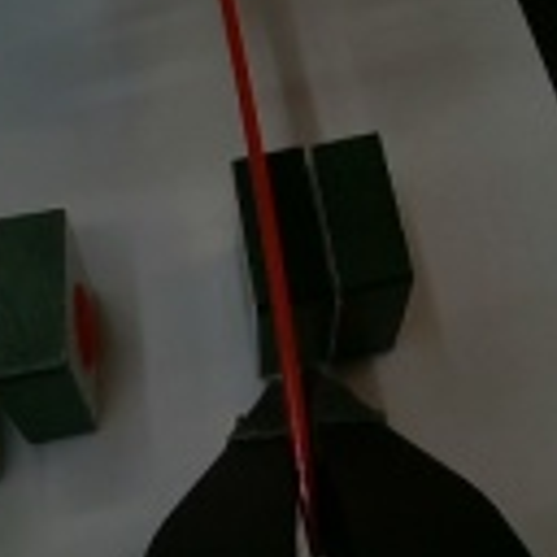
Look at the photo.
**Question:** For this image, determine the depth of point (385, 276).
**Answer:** It's 0.152 meters away.

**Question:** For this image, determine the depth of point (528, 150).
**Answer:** It's 0.203 meters away.

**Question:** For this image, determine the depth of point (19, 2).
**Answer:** It's 0.222 meters away.

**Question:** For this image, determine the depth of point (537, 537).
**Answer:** It's 0.165 meters away.

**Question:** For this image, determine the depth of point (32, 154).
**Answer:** It's 0.203 meters away.

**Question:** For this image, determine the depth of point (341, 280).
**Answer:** It's 0.151 meters away.

